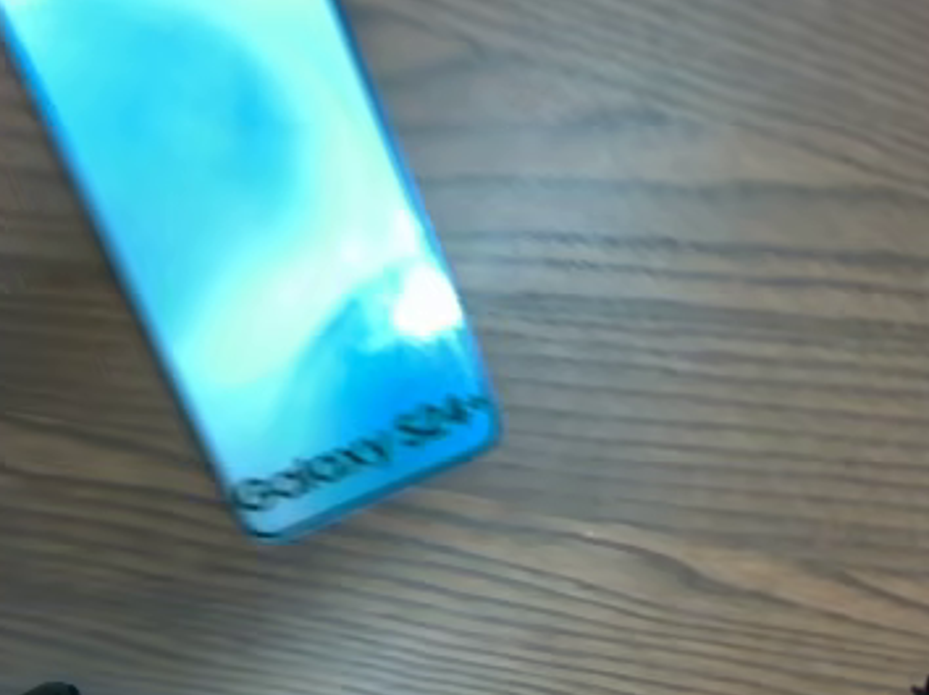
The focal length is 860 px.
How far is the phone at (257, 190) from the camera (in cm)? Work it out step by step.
Actual span ≈ 7.4 cm
Edge pixels: (113, 259), (388, 129)
Span in pixels = sqrt((388 - 113)^2 + (259 - 129)^2) = 304 px
Distance = focal length * actual span / span in pixels = 860 * 7.4 / 304 = 20.9 cm
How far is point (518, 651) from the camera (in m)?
0.259
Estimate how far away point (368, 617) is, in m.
0.247
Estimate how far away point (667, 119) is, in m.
0.237
